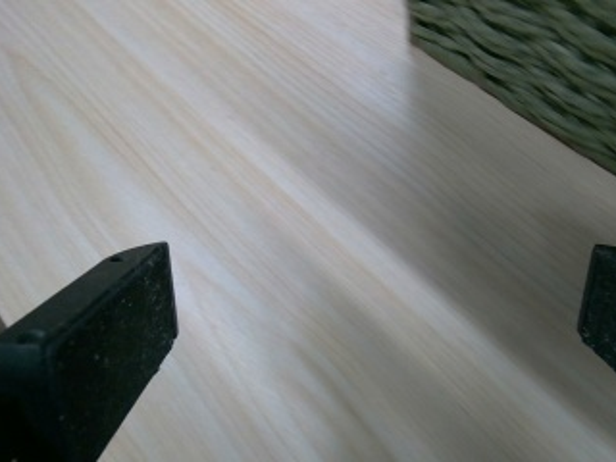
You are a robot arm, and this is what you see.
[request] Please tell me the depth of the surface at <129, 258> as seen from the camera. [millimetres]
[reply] 83 millimetres
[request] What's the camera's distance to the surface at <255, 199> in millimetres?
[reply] 149 millimetres
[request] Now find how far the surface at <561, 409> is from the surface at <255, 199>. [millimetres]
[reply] 113 millimetres
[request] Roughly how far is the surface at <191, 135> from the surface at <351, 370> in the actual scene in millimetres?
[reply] 104 millimetres
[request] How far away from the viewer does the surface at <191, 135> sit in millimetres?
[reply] 163 millimetres
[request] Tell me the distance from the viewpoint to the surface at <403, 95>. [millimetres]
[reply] 144 millimetres
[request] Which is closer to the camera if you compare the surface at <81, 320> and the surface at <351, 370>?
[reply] the surface at <81, 320>
